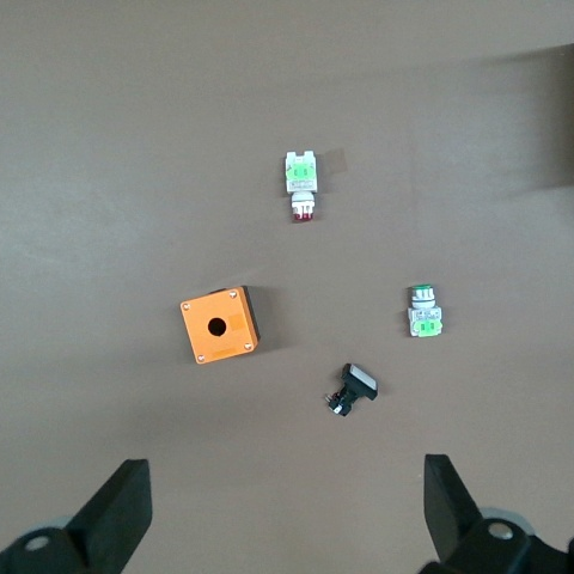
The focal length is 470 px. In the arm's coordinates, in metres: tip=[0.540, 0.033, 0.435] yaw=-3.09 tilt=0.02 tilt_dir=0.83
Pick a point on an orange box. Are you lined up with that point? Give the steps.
Orange box: pixel (221, 325)
Going straight down, the gripper lands at: (317, 304)
Gap right in the picture: about -0.112 m
Gap up in the picture: about -0.015 m
Picture right, in the arm's axes = (cos(yaw), sin(yaw)) = (cos(-3.09), sin(-3.09)) = (-0.999, -0.052)
Picture up, in the arm's axes = (-sin(yaw), cos(yaw)) = (0.052, -0.999)
Move = gap right * picture right + gap up * picture up = -0.112 * (-0.999, -0.052) + (-0.015) * (0.052, -0.999) = (0.111, 0.021) m
Goal = tip + move = (0.540, 0.033) + (0.111, 0.021) = (0.651, 0.054) m
Distance to move = sqrt(0.111^2 + 0.021^2) = 0.113 m
Lined up (within 0.02 m)? 0.113 >= 0.02, so no
